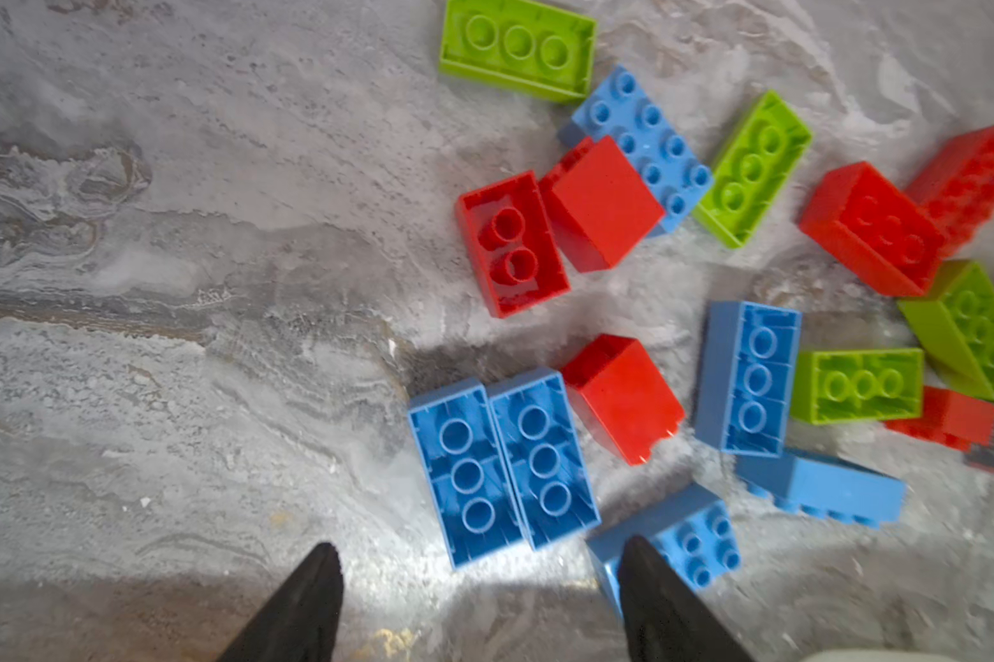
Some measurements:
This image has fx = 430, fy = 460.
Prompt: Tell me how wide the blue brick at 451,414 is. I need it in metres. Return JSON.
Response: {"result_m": 0.032}

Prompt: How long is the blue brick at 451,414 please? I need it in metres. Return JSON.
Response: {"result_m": 0.067}

